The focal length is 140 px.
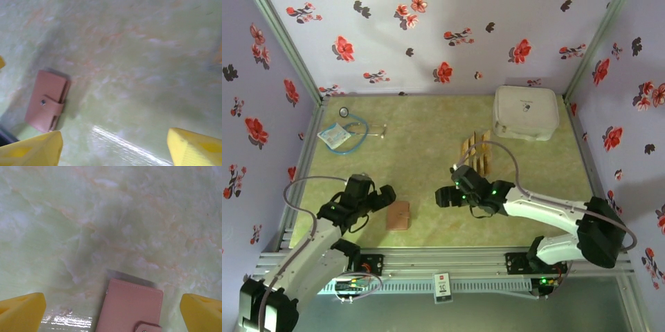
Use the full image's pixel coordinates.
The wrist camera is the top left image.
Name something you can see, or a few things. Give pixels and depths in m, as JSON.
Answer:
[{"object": "card holder", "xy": [47, 100], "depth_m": 0.239}]

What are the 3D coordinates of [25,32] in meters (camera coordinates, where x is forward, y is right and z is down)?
(0.323, -0.210, -0.124)

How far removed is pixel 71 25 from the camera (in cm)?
26.2

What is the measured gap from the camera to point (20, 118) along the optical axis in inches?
11.65

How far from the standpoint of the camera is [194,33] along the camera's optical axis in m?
0.170

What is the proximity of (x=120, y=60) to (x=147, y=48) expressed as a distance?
44mm

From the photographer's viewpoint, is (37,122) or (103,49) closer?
(103,49)

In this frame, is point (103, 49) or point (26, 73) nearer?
point (103, 49)

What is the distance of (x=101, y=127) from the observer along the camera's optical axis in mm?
210

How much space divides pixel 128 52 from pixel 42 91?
0.173m

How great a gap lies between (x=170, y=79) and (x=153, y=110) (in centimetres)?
4.7

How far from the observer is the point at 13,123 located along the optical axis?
0.996 feet

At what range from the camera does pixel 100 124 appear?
211 millimetres

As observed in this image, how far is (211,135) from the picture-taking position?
15.1cm

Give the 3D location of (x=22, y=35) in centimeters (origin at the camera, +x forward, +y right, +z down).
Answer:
(32.6, -21.8, -11.8)

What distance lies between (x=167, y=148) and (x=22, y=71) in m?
0.332

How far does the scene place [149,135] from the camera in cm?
17.9

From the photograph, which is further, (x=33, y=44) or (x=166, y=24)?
(x=33, y=44)
